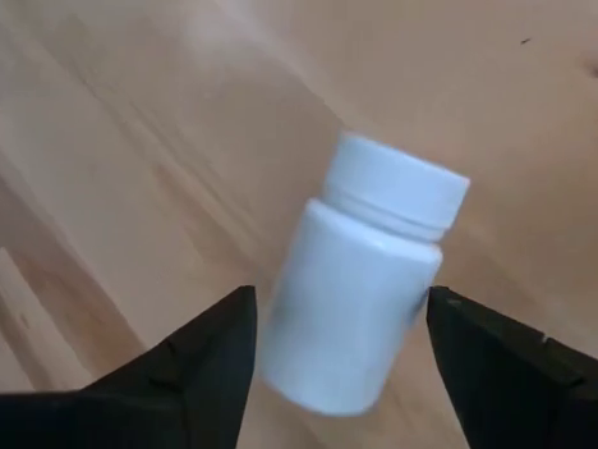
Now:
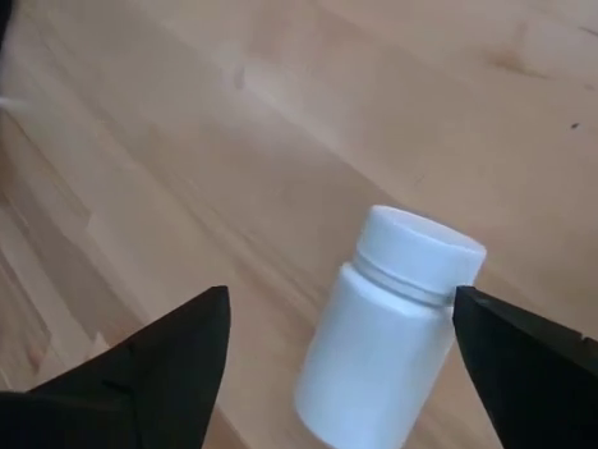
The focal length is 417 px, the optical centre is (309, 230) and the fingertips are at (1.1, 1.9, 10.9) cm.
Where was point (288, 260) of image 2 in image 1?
[211, 167]
